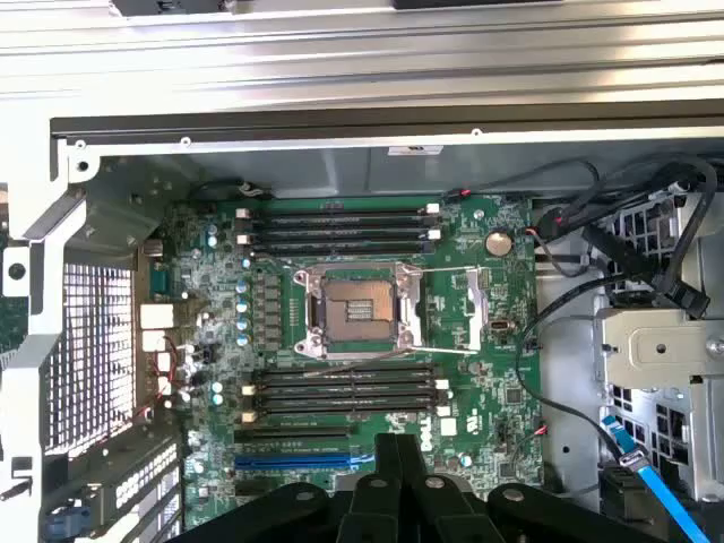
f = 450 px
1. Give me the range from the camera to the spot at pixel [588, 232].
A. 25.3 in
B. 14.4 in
B.
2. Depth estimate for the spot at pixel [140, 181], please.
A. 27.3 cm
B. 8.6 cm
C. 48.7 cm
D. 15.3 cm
A.
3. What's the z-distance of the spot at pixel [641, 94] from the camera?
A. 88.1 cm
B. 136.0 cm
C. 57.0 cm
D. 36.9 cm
D.
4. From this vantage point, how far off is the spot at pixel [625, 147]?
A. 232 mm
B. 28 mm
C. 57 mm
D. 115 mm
A.
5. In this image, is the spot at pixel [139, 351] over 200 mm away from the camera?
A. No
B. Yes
B.
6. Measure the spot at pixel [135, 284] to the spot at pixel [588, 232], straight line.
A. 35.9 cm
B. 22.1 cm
A.
